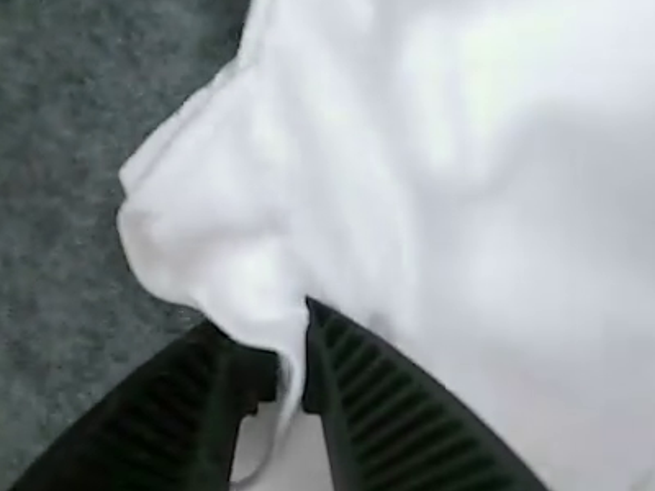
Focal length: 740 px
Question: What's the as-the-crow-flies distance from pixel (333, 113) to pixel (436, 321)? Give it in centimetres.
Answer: Roughly 4.5 cm.

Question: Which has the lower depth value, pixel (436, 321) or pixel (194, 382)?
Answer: Pixel (194, 382).

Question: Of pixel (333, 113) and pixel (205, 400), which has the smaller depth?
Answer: Pixel (205, 400).

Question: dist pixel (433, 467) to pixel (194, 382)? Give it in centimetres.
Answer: Roughly 3.8 cm.

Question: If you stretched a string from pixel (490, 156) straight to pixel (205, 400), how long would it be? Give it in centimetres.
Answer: Roughly 6.5 cm.

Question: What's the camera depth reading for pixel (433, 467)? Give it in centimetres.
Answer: Roughly 9.5 cm.

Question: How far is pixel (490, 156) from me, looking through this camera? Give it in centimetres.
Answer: Roughly 13.3 cm.

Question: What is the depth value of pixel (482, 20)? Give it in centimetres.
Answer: Roughly 12.3 cm.

